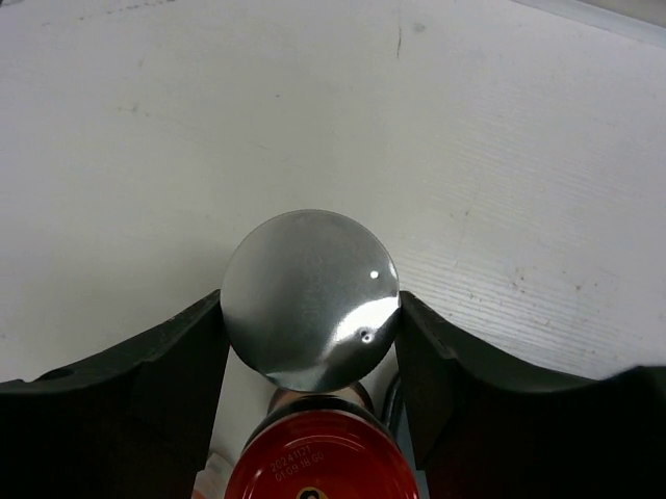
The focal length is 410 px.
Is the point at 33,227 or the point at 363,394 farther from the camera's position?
the point at 33,227

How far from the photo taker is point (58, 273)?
0.274 m

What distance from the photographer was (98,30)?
0.299m

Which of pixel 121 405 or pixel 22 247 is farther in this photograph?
pixel 22 247

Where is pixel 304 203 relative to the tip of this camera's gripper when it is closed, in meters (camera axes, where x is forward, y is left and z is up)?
(0.134, 0.010, 0.053)

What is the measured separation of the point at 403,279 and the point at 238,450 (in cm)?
15.6

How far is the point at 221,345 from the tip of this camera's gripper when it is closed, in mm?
36

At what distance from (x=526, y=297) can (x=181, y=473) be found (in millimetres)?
250

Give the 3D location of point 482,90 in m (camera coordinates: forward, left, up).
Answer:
(0.297, -0.116, 0.121)

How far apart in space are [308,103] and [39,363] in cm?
25.6

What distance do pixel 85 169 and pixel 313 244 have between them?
0.233m

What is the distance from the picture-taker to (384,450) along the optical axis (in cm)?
13.5

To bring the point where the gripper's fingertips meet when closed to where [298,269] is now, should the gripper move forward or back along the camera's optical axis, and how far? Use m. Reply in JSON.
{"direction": "back", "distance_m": 0.021}

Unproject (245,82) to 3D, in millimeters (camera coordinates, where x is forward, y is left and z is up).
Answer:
(295, 59, 126)

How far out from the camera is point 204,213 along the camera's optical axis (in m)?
0.281

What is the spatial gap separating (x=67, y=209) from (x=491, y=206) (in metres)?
0.297

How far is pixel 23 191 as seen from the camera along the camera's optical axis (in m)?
0.281

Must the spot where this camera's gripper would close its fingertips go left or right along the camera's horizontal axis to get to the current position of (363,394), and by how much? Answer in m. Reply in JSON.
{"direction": "right", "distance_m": 0.028}

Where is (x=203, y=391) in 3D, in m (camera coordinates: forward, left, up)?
(0.116, 0.035, -0.039)

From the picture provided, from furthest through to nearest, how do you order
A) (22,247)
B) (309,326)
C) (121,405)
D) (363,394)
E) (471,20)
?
(471,20) > (22,247) > (363,394) > (309,326) > (121,405)

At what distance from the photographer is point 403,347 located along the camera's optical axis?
13.4 cm

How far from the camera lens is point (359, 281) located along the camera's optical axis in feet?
0.422

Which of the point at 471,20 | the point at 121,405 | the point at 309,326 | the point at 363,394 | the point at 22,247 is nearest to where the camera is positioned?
the point at 121,405

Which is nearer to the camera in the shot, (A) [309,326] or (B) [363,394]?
(A) [309,326]

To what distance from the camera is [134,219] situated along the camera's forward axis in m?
0.280

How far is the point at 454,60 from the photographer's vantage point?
300 mm

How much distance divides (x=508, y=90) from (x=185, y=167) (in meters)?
0.241
